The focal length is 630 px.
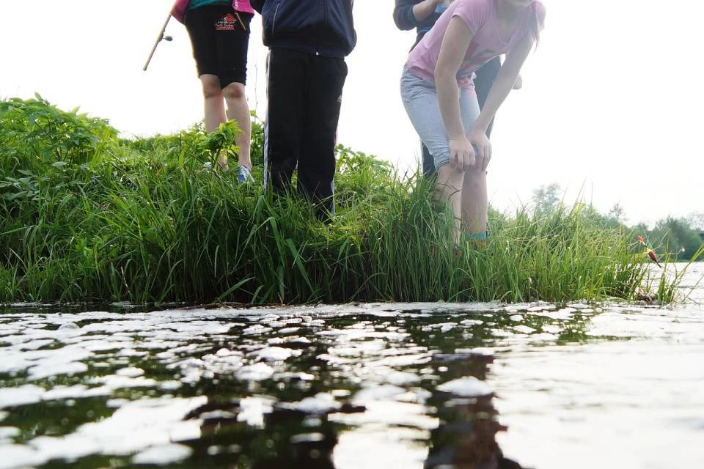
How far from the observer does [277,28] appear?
10.5 feet

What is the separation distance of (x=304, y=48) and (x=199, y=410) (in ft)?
8.48

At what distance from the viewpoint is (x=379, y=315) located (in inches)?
87.2

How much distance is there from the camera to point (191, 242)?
294cm

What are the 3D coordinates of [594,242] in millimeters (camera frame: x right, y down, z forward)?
(1425, 50, 3697)

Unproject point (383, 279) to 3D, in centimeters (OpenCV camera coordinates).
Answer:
(15, 21, 298)

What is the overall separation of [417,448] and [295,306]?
6.25 feet

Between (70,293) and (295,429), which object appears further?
(70,293)

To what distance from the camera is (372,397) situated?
1.03 metres

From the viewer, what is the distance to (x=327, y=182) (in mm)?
3441

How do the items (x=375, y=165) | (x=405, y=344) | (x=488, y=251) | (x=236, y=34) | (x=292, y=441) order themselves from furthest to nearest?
(x=375, y=165) > (x=236, y=34) > (x=488, y=251) > (x=405, y=344) > (x=292, y=441)

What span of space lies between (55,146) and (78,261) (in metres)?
1.60

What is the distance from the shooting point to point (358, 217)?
315 cm

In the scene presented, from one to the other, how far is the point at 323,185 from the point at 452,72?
94 centimetres

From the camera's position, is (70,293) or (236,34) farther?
(236,34)

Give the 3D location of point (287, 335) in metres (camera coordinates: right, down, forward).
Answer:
(-0.18, 0.28, 1.75)

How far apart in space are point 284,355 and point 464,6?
6.55 feet

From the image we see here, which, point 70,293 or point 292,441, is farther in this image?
point 70,293

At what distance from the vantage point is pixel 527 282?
297 cm

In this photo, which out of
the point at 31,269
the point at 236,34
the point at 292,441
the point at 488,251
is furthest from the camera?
the point at 236,34

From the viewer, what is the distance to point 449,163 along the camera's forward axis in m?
3.00

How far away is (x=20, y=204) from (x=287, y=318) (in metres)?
3.20

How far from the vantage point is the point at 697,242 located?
430 inches
